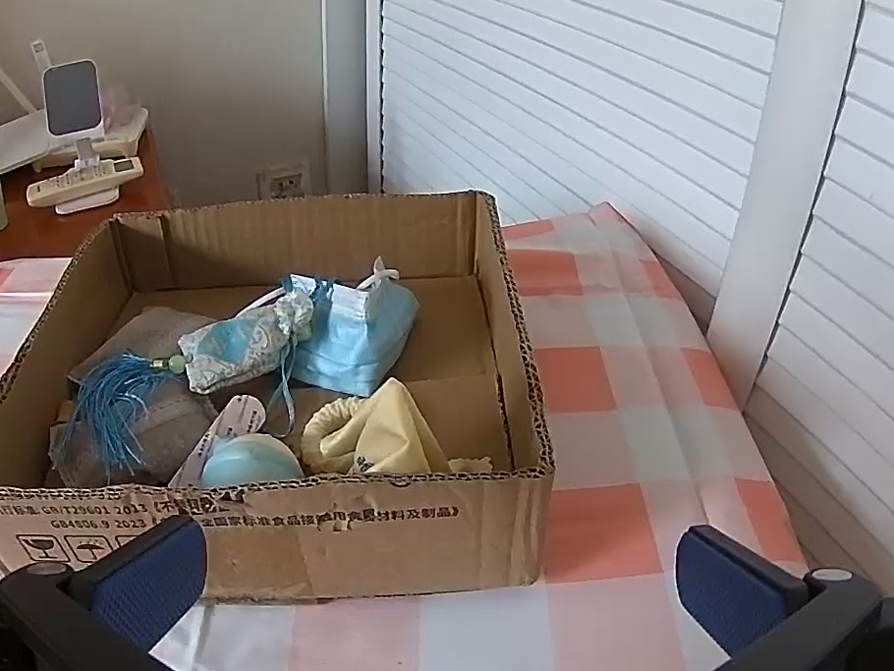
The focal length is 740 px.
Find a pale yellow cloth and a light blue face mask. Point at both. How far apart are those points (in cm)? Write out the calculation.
Pale yellow cloth: at (389, 439), depth ≈ 26.1 cm
Light blue face mask: at (362, 324), depth ≈ 36.6 cm
Gap across the image ≈ 5.1 cm
Depth gap = 36.6 - 26.1 = 10.5 cm
Distance = √(gap across the image² + depth gap²) = √(5.1² + 10.5²) = 11.7 cm
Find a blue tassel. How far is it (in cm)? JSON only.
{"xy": [116, 390], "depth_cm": 34.2}
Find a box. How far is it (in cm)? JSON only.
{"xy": [427, 532], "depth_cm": 27.6}
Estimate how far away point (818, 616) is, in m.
0.08
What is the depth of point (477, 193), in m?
0.46
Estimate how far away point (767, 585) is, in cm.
9.8
